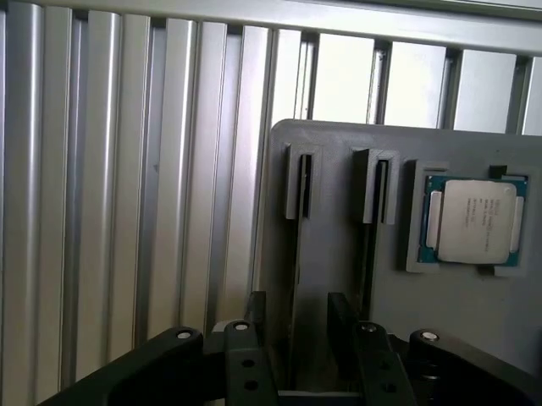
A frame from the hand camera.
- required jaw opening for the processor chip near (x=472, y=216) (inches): 2.0
